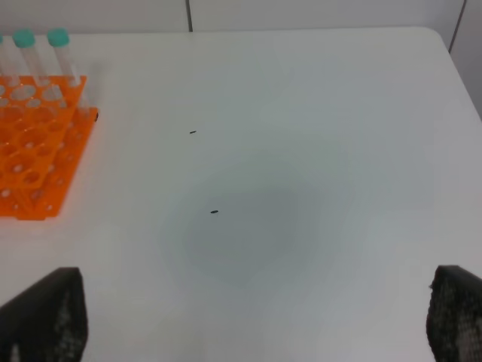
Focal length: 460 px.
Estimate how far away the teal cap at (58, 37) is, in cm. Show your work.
Physical size ≈ 2.2 cm
Opposite edges: (58, 28), (58, 47)
Size in the image = 47 − 28 = 19 px
Distance = focal length × physical size ÷ size in the image = 460 × 2.2 ÷ 19 = 53.3 cm
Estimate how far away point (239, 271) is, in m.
0.426
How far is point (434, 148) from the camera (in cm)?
52.9
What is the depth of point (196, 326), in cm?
39.1
